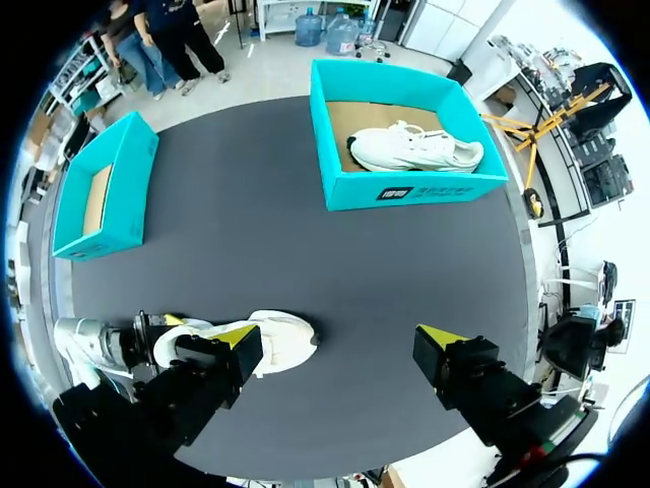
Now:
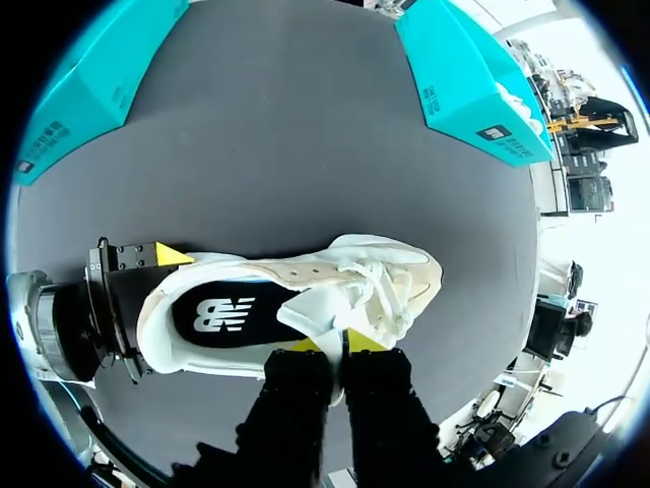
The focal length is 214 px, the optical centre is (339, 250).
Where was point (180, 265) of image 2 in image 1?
[176, 326]
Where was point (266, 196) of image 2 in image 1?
[216, 290]
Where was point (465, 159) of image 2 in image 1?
[379, 223]
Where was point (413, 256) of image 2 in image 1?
[285, 325]
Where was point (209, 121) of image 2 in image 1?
[184, 246]
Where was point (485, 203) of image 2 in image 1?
[412, 258]
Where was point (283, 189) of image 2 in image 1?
[224, 285]
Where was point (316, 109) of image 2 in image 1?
[237, 229]
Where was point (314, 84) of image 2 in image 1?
[235, 209]
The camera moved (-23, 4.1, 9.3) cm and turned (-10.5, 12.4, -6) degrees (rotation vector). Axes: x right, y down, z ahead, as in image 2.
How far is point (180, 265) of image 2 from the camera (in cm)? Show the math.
Same point in image 1: (176, 326)
Lens distortion: too large to triangulate
Estimated depth ≈ 14.8 cm
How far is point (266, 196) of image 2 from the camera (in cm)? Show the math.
Same point in image 1: (216, 290)
Lens distortion: too large to triangulate
Estimated depth ≈ 20.3 cm
